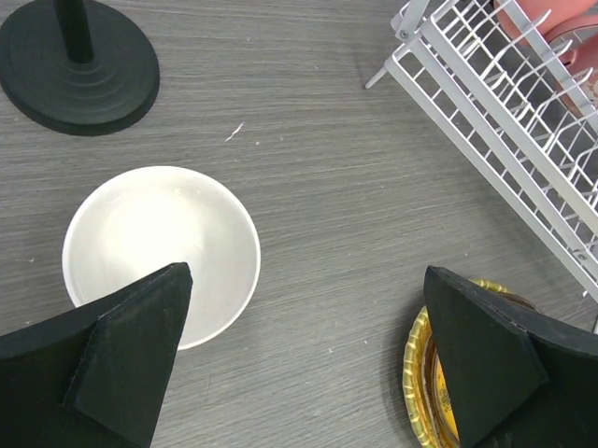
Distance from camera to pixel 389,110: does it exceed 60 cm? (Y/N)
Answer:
N
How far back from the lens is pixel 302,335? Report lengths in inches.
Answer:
13.0 in
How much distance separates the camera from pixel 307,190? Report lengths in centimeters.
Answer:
36.2 cm
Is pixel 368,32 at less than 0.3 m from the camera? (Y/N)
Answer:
N
